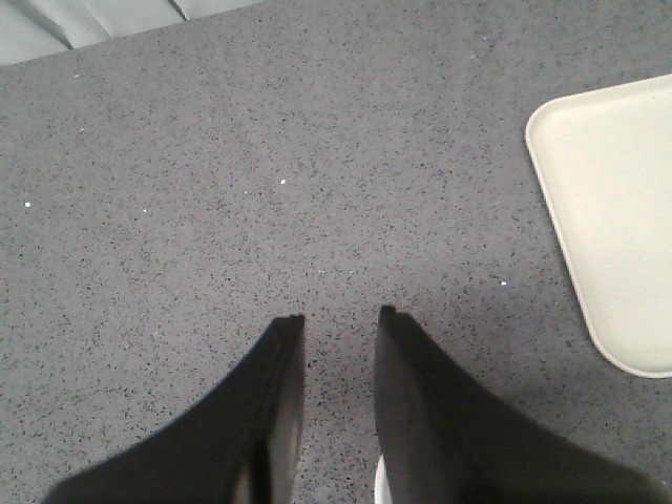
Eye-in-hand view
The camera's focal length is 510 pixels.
Question: Is the spot at [478, 125] nearer to the point the photo was taken from than the spot at [240, 368]?
Answer: Nope

Question: Is the spot at [612, 384] nearer to the point the photo was taken from than the spot at [224, 286]?
Answer: Yep

Question: Is the spot at [364, 450] nearer to the point the photo was taken from than the spot at [438, 398]?
Answer: Nope

Question: Between the spot at [664, 459] and the spot at [240, 368], what's the distance? Use a full sentence.
Answer: Measured point to point, the spot at [664, 459] and the spot at [240, 368] are 332 mm apart.

Question: Work out how far the spot at [224, 286] is from the spot at [612, 384]. Use a full sentence.
Answer: The segment joining the spot at [224, 286] and the spot at [612, 384] has a length of 292 mm.

